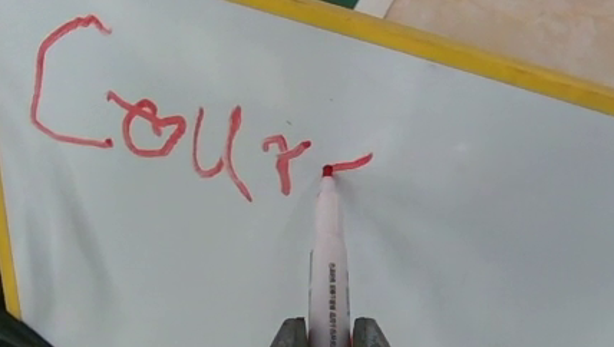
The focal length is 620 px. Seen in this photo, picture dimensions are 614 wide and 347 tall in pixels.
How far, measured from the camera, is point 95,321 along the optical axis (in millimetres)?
257

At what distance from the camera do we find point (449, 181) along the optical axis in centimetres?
18.2

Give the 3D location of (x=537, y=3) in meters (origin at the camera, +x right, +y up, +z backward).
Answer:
(0.153, 0.112, -0.413)

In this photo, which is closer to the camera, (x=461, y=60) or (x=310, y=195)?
(x=461, y=60)

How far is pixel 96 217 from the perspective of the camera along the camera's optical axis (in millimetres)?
229

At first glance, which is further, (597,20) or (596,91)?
(597,20)

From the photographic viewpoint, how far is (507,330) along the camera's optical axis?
20.0 centimetres

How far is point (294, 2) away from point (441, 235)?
3.19 inches

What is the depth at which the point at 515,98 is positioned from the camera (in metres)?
0.166

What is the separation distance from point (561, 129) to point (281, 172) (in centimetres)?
8.4

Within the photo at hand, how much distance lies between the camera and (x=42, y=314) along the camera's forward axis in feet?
0.865

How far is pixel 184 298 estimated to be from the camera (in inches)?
9.31

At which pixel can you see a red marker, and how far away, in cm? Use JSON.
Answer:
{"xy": [329, 255], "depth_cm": 15.5}

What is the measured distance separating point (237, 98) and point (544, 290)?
0.369 feet

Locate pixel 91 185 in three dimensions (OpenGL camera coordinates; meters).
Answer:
(-0.074, -0.005, -0.222)

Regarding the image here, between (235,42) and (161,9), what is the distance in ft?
0.075

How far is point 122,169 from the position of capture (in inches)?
8.45

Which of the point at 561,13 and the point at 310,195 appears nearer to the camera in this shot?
the point at 310,195
